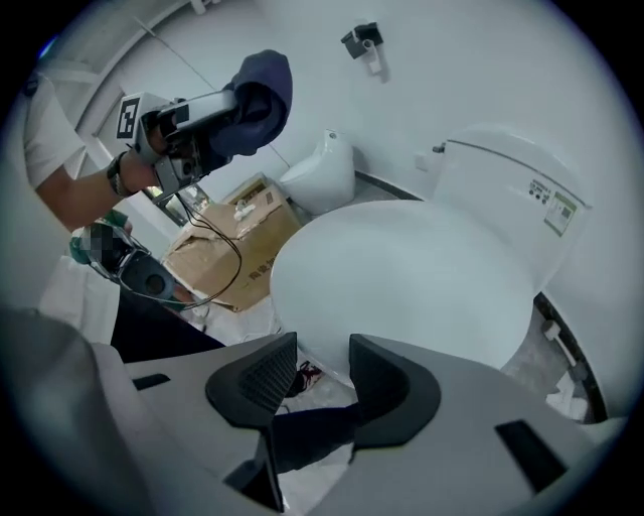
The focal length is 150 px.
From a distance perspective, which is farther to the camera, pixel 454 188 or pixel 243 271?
pixel 243 271

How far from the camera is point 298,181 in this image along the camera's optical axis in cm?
108.1

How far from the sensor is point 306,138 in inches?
51.87

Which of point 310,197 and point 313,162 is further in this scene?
point 310,197

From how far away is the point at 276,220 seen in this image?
2.490 ft

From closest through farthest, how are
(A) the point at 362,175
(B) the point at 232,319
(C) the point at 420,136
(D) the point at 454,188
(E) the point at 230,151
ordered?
(E) the point at 230,151
(D) the point at 454,188
(C) the point at 420,136
(B) the point at 232,319
(A) the point at 362,175

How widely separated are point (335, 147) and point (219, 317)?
156.5 centimetres

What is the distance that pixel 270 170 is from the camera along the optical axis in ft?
4.708

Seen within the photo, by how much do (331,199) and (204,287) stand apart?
1.142m

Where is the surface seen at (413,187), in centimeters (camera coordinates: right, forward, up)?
(59.0, 88.1, 49.0)

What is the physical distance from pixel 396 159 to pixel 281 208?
81.6 centimetres

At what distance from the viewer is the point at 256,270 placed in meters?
0.855

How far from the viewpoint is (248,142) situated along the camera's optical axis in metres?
0.134

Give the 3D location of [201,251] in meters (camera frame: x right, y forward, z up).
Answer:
(-0.648, 0.667, 0.049)

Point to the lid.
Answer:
(401, 271)

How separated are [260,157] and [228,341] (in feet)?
5.469

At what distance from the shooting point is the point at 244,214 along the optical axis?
88.4cm

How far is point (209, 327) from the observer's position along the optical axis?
1013mm
